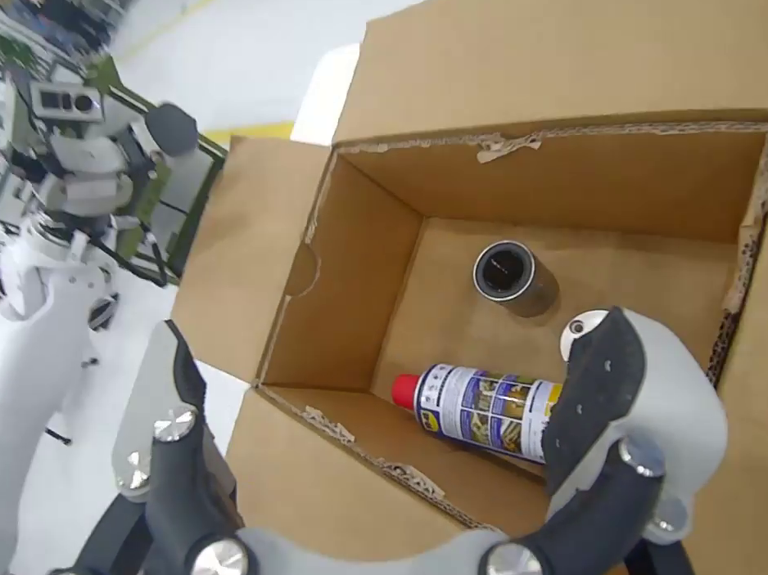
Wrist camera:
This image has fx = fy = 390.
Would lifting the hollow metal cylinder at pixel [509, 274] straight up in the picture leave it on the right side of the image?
Yes.
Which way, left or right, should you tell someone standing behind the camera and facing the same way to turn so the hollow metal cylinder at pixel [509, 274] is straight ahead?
Right.
